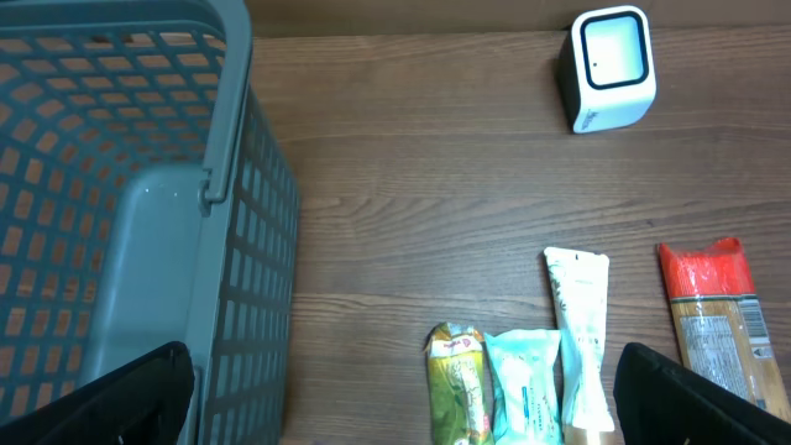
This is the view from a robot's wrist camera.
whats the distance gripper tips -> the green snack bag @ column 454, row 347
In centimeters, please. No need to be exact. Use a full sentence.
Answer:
The straight-line distance between the gripper tips and the green snack bag @ column 454, row 347 is 34 cm.
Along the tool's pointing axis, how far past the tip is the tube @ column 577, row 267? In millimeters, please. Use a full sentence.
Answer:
Along where the gripper points, the separation between its tips and the tube @ column 577, row 267 is 315 mm.
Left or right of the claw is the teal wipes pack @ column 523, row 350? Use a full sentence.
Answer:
To bring the tool in line with the teal wipes pack @ column 523, row 350, nudge it right.
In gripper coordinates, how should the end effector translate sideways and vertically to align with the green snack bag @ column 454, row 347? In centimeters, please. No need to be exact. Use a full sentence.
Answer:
Aligning the claw with the green snack bag @ column 454, row 347 in the gripper's own frame takes 6 cm right and 23 cm down.
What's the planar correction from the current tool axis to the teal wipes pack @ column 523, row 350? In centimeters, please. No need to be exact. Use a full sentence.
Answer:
The in-plane displacement from the gripper axis to the teal wipes pack @ column 523, row 350 amounts to 13 cm right and 24 cm down.
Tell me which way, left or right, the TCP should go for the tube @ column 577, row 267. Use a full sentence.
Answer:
Aligning the TCP with the tube @ column 577, row 267 requires a shift to the right.
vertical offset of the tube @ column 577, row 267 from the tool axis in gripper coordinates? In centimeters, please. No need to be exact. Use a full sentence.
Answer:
For the arm to point straight at the tube @ column 577, row 267, its up/down shift in the end effector's frame is 17 cm down.
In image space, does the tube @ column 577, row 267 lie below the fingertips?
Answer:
No.
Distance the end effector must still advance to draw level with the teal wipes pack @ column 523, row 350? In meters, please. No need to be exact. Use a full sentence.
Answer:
The approach-axis offset between the TCP and the teal wipes pack @ column 523, row 350 is 0.26 m.
